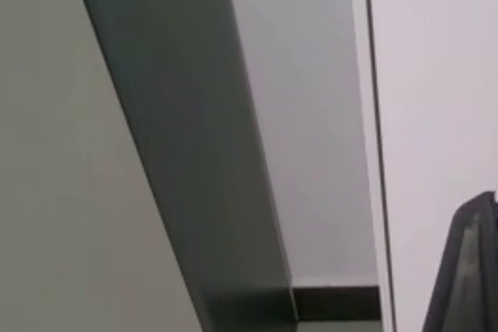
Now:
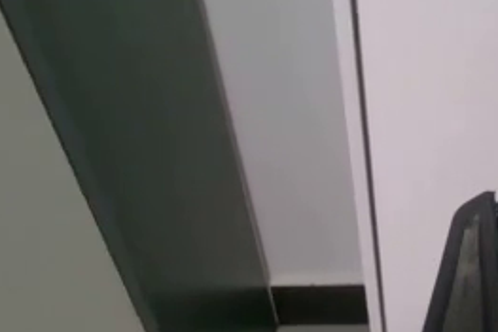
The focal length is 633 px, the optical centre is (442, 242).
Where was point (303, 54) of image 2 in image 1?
[325, 91]
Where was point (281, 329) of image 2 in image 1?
[301, 324]
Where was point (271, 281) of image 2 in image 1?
[293, 283]
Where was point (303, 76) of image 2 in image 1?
[324, 109]
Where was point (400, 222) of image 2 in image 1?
[407, 237]
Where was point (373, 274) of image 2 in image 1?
[386, 275]
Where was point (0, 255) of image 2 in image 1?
[91, 262]
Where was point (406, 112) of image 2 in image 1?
[412, 154]
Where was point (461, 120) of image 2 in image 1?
[454, 159]
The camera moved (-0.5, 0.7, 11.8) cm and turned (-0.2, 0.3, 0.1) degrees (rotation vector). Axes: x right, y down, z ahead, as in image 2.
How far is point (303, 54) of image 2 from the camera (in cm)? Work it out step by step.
In image 1: (325, 91)
Lens distortion: small
With the camera's turn undone = (325, 91) rotated by (0.2, -0.3, -0.1) degrees = (321, 89)
Shift in y = 89 - 54 = 35 px
Pixels from centre = 89 - 242 = -153 px
Depth = (focal length * move down - pixels from centre * move ahead) / shift = (633 * 0.7 - (-153) * 11.8) / 35 = (443.1 - (-1805.4)) / 35 = 2248.5 / 35 = 64.2 cm
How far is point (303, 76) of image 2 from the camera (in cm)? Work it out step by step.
In image 1: (324, 109)
Lens distortion: small
With the camera's turn undone = (324, 109) rotated by (0.2, -0.3, -0.1) degrees = (320, 107)
Shift in y = 107 - 76 = 31 px
Pixels from centre = 107 - 242 = -135 px
Depth = (focal length * move down - pixels from centre * move ahead) / shift = (633 * 0.7 - (-135) * 11.8) / 31 = (443.1 - (-1593)) / 31 = 2036.1 / 31 = 65.7 cm
